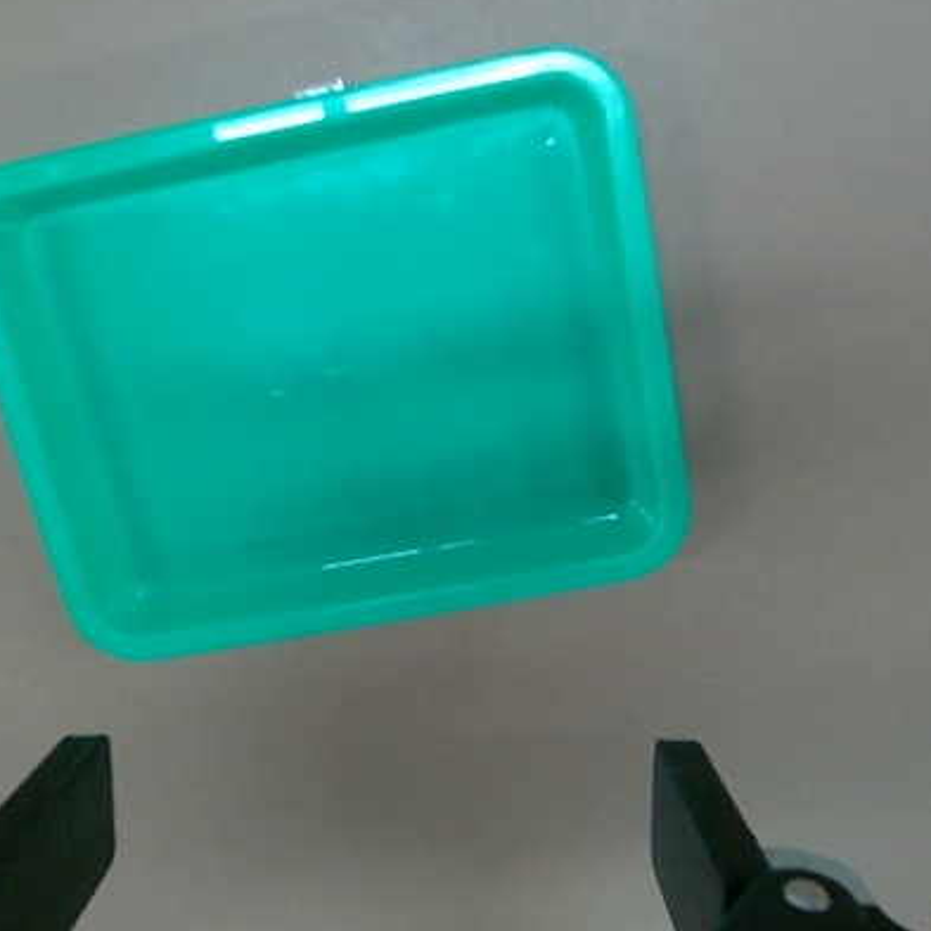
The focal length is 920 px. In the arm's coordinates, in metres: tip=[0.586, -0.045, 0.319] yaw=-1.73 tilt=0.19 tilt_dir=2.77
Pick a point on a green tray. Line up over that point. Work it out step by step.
Green tray: pixel (328, 354)
Going straight down, the gripper lands at: (447, 361)
Offset right in the picture: about -0.064 m
Offset up in the picture: about 0.005 m
Picture right, in the arm's axes = (cos(yaw), sin(yaw)) = (cos(-1.73), sin(-1.73)) = (-0.159, -0.987)
Picture up, in the arm's axes = (-sin(yaw), cos(yaw)) = (0.987, -0.159)
Move = offset right * picture right + offset up * picture up = -0.064 * (-0.159, -0.987) + 0.005 * (0.987, -0.159) = (0.015, 0.062) m
New position = tip + move = (0.586, -0.045) + (0.015, 0.062) = (0.601, 0.017) m
Distance to move = sqrt(0.015^2 + 0.062^2) = 0.064 m
Lined up to begin with (within 0.02 m)? 0.064 >= 0.02, so no
